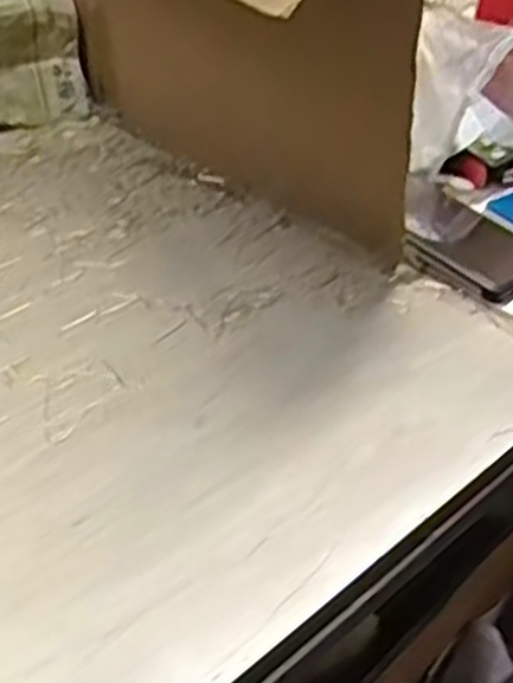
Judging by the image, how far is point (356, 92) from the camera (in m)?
0.638

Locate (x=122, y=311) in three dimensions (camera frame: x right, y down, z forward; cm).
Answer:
(-9.2, -1.9, 64.4)

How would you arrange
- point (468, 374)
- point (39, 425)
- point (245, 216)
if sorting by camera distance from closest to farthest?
point (39, 425) < point (468, 374) < point (245, 216)

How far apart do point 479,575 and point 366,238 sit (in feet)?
1.666

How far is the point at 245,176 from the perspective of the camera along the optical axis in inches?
31.29

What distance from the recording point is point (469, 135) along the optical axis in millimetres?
792

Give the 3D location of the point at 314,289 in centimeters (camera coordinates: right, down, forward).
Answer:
(4.2, -3.7, 68.1)

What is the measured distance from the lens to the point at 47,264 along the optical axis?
693 millimetres

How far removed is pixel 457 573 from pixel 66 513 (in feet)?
2.649

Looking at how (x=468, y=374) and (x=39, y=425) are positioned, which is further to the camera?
(x=468, y=374)

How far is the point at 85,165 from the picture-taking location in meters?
0.819

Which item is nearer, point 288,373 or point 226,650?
point 226,650

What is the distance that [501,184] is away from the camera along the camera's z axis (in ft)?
2.677

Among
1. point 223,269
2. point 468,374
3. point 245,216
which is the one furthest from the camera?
point 245,216

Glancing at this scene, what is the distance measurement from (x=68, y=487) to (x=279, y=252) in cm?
27.7

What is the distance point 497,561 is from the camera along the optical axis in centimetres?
103.1

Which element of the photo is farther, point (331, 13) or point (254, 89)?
point (254, 89)

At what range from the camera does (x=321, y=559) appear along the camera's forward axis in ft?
1.554

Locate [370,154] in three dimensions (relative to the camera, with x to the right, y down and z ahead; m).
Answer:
(0.079, -0.127, 0.654)

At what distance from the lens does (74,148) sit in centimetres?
84.5

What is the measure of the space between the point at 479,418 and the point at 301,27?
0.959 feet

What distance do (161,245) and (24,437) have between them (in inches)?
8.70

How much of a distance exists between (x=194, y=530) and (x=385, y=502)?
10.8 centimetres
